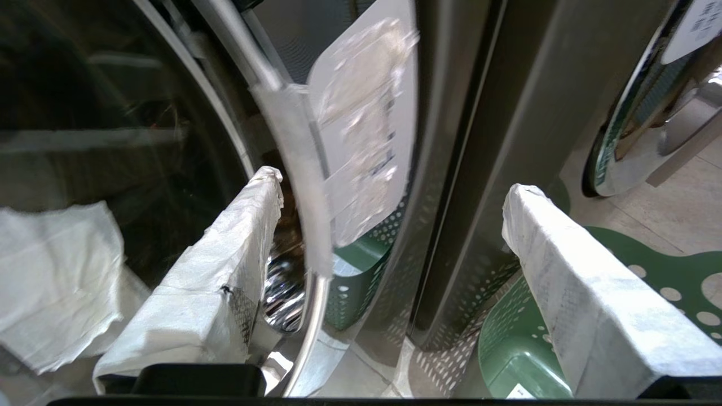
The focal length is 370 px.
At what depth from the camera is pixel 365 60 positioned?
15.6 centimetres

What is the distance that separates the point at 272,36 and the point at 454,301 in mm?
394

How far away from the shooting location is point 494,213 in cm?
34.7

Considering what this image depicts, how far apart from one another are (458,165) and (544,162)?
91mm

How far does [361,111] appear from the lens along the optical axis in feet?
0.562

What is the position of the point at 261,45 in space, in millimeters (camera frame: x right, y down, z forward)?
(-37, -60, 134)

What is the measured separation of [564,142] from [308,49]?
0.864ft

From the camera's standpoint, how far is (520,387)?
1.996 feet

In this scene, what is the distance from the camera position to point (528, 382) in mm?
611

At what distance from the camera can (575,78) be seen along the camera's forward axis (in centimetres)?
25.0

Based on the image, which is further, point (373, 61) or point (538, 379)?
point (538, 379)

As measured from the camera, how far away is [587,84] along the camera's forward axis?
0.266 m

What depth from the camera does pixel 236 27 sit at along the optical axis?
0.420 ft

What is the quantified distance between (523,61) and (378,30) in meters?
0.108

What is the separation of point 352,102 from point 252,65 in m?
0.046

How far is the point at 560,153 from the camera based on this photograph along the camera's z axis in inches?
12.84

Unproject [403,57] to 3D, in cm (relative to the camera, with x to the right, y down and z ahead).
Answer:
(2.0, -7.1, 17.3)

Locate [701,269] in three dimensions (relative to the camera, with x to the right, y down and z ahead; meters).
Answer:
(0.363, 0.064, 0.391)
